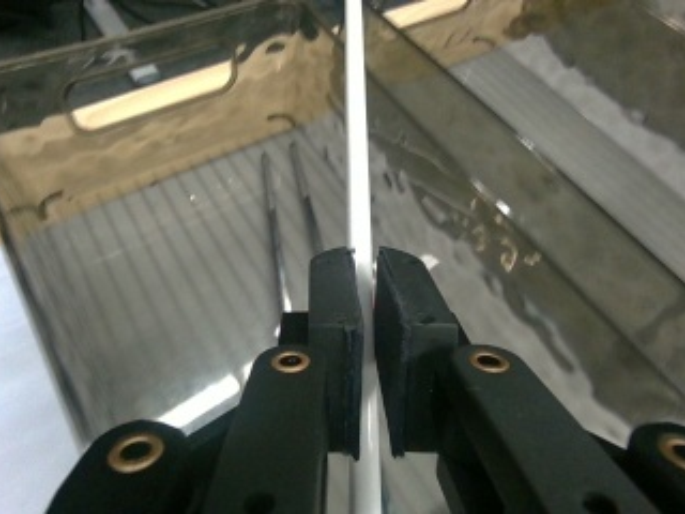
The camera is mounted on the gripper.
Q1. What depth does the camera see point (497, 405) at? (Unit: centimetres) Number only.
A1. 6

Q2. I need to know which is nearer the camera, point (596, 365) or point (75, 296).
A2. point (596, 365)

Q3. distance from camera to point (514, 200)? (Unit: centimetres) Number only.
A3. 21

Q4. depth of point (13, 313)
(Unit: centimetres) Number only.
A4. 20

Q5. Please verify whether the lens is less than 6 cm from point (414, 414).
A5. No

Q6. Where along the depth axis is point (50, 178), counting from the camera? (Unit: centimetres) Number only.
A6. 22

